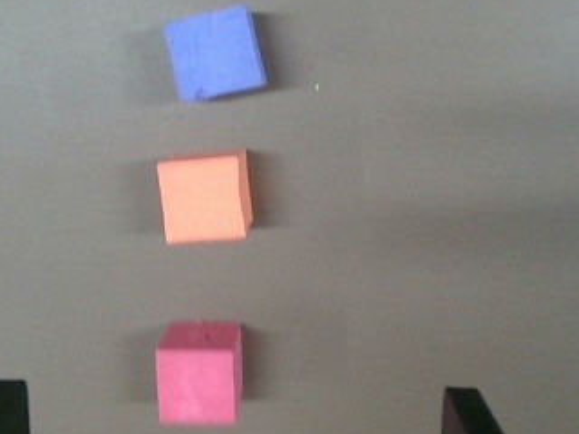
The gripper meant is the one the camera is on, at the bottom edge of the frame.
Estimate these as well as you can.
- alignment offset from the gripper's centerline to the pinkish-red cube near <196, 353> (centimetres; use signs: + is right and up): -5, -12
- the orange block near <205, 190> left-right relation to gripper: left
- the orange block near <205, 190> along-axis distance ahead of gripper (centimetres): 35
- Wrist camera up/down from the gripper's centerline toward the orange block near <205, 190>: up
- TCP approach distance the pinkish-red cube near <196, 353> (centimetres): 36
